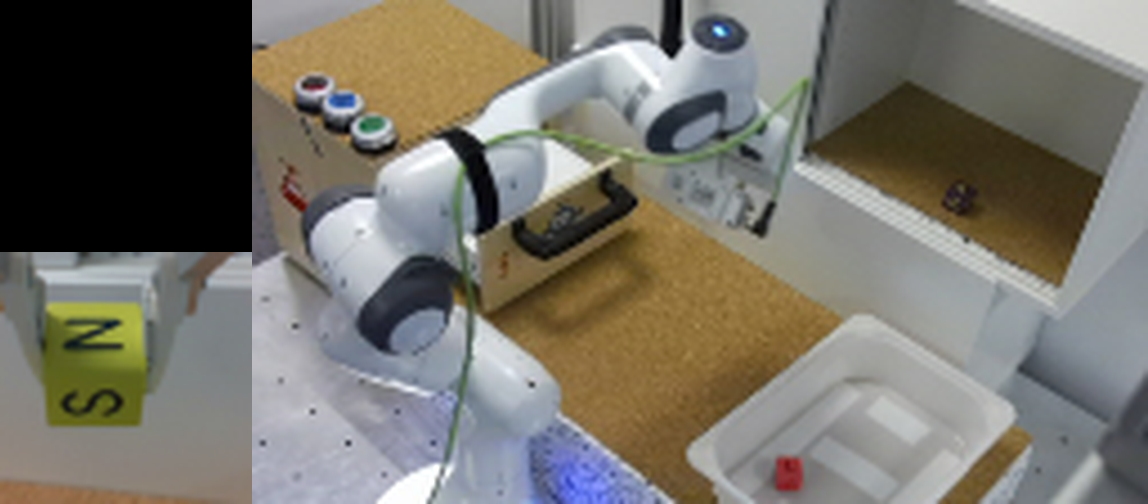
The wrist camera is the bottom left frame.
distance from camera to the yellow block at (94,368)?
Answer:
The camera is 17.4 cm from the yellow block at (94,368).
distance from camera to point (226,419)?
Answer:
The camera is 43.0 cm from point (226,419).
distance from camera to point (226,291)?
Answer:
The camera is 35.6 cm from point (226,291).
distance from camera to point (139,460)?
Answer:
The camera is 47.8 cm from point (139,460).
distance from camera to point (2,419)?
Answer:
The camera is 47.0 cm from point (2,419).
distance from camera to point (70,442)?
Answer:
The camera is 47.6 cm from point (70,442).
